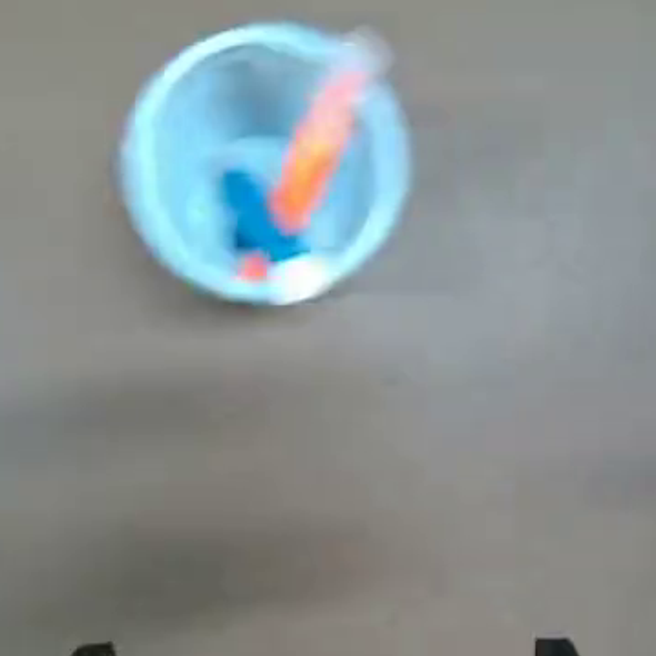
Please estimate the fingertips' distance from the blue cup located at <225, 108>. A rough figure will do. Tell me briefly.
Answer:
About 21 cm from the blue cup.
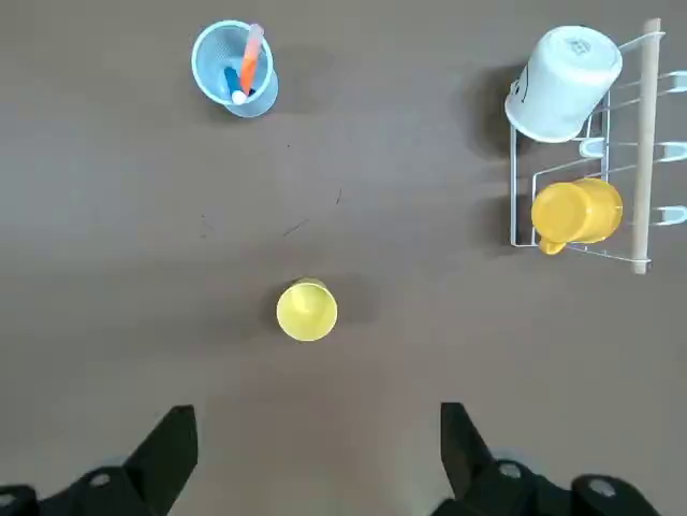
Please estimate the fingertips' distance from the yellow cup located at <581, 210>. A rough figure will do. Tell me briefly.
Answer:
About 39 cm from the yellow cup located at <581, 210>.
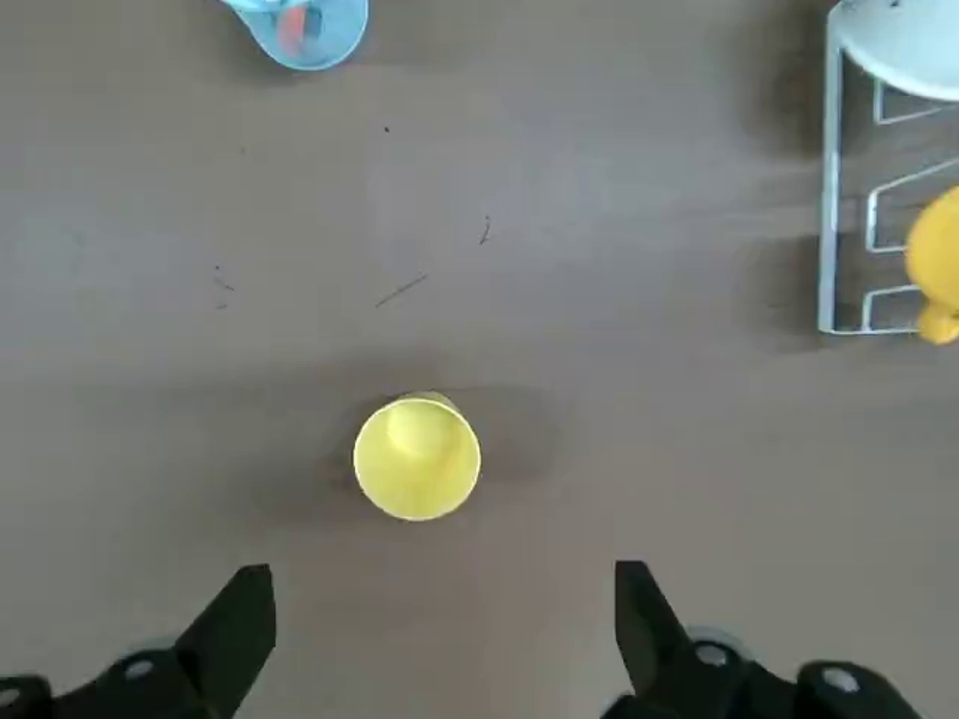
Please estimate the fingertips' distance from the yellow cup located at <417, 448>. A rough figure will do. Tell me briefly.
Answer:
About 26 cm from the yellow cup located at <417, 448>.
